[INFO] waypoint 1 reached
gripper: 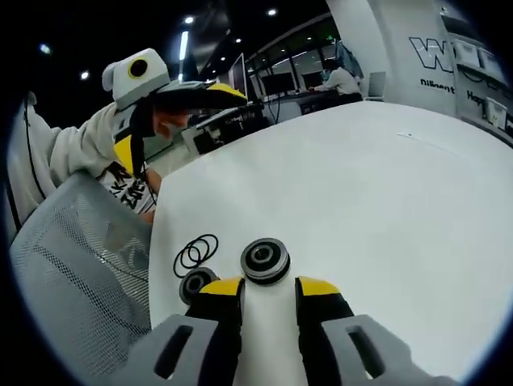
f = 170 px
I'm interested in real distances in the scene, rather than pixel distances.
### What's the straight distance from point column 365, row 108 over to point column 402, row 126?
Just about 359 millimeters.

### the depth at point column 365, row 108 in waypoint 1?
Around 614 millimeters.

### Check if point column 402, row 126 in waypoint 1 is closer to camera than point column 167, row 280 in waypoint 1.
No

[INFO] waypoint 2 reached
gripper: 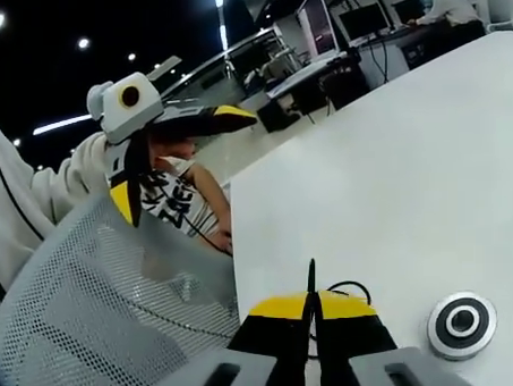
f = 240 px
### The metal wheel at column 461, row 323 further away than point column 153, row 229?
No

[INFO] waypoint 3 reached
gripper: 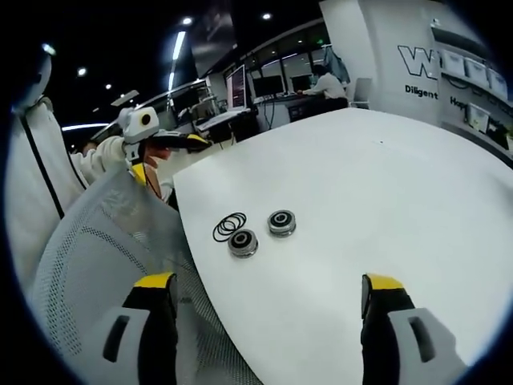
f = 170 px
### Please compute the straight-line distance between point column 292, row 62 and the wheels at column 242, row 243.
I get 4226 millimeters.

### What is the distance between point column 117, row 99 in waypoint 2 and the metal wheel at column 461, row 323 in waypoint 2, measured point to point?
Best guess: 343 millimeters.

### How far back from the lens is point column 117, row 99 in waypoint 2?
It's roughly 220 millimeters from the lens.

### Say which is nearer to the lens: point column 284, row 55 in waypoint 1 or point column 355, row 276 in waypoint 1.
It's point column 355, row 276 in waypoint 1.

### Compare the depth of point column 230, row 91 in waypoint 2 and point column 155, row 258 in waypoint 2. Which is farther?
It would be point column 230, row 91 in waypoint 2.

